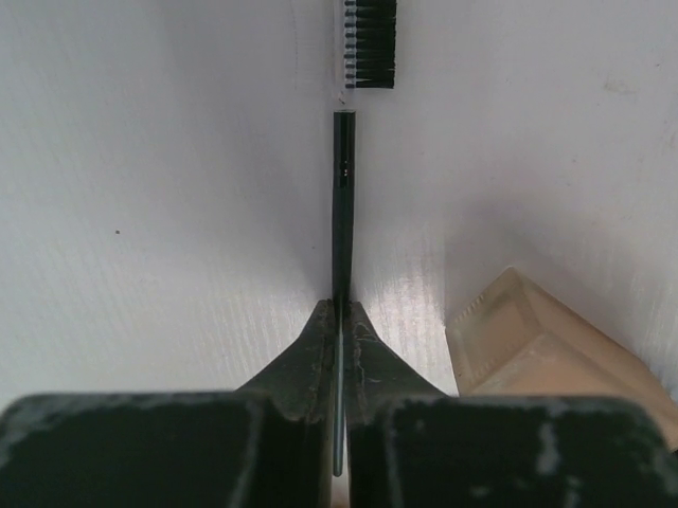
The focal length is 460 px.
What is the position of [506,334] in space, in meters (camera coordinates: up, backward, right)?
(-0.022, -0.123, 0.046)

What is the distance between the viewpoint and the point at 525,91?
0.377ft

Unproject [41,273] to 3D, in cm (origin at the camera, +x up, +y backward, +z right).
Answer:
(-0.7, -15.1, -9.9)

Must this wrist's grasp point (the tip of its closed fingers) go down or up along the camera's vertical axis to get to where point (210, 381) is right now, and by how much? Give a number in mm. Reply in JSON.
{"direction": "down", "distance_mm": 29}

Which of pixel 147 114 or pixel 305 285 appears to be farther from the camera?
pixel 305 285

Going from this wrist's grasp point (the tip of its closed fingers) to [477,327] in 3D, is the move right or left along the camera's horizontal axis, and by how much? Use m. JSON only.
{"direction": "right", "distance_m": 0.041}

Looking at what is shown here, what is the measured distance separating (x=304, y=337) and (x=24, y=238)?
10.2 centimetres

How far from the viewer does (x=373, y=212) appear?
0.134 metres

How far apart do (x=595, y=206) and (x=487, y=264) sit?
0.112ft

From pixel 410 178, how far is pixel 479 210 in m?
0.022

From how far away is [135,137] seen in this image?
0.127 meters

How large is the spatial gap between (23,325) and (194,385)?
64 millimetres

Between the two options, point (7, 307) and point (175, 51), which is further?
point (7, 307)

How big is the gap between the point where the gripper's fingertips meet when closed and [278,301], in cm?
2.1

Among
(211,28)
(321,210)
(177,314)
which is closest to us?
(211,28)

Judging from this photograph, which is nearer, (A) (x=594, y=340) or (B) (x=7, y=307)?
(A) (x=594, y=340)

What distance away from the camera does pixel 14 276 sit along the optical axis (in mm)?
153

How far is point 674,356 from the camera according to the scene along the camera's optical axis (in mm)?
152

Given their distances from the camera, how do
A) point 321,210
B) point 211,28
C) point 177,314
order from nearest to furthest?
point 211,28 < point 321,210 < point 177,314

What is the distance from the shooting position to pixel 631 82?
11.2 centimetres

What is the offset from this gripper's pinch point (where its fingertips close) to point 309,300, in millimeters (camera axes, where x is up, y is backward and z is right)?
(3, -1, -10)

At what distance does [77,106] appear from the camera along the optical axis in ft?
0.406

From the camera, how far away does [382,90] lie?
0.117m

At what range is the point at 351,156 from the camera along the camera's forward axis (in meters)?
0.125

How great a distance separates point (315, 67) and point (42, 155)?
83 mm

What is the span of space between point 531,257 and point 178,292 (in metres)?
0.113

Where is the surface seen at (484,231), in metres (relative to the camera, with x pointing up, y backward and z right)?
(0.007, -0.134, 0.043)
